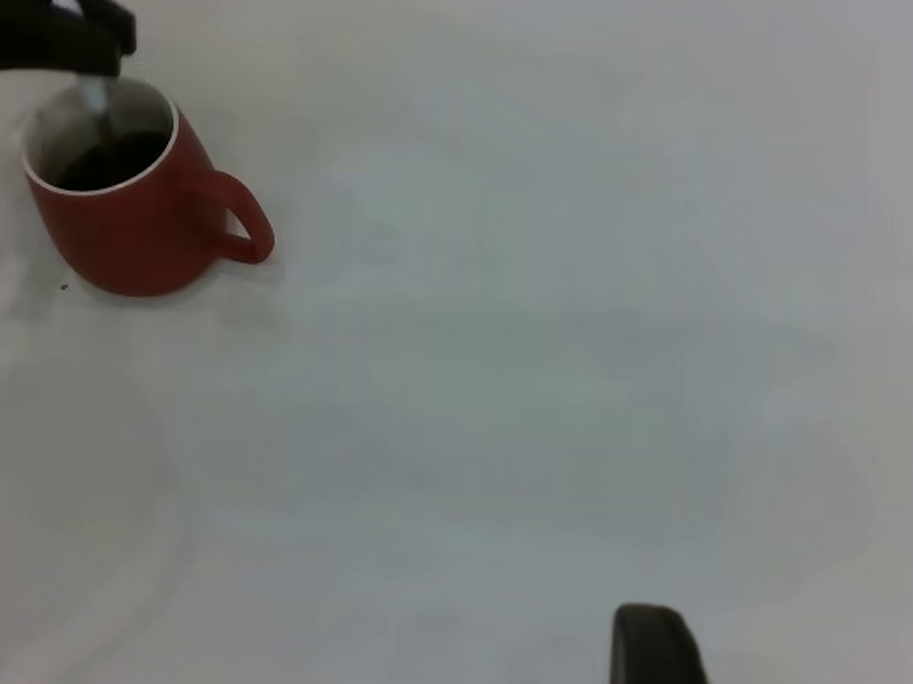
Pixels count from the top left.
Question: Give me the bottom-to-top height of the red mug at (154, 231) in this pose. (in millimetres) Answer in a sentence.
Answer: In this pose, the height of the red mug at (154, 231) is 88mm.

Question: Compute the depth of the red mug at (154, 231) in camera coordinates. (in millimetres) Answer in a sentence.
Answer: From the lens, the red mug at (154, 231) is about 535mm away.

